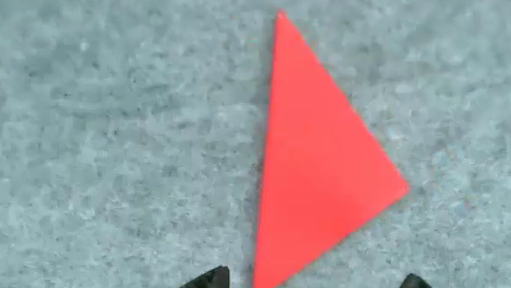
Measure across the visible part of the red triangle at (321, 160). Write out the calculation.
Actual span ≈ 4.4 cm
Edges: (265, 155), (394, 167)
Span in pixels = √((394 - 265)² + (167 - 155)²) = 130 px
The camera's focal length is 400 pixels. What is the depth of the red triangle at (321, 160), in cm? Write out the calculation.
Distance = focal length × actual span / span in pixels = 400 × 4.4 / 130 = 13.5 cm
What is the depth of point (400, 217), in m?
0.143
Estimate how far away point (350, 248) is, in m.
0.147
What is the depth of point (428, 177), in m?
0.137
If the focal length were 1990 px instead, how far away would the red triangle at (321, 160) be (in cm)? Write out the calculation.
Distance = focal length × actual span / span in pixels = 1990 × 4.4 / 130 = 67.4 cm
